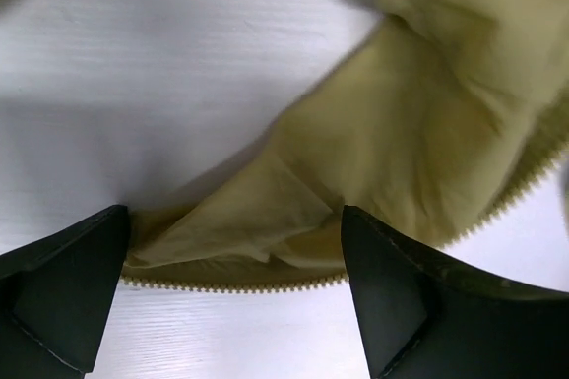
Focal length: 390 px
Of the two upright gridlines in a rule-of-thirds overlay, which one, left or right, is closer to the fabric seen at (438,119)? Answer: right
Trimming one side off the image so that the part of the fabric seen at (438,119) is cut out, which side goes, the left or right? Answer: right
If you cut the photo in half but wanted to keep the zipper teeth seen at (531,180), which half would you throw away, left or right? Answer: left
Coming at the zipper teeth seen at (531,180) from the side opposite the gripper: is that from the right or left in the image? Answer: right
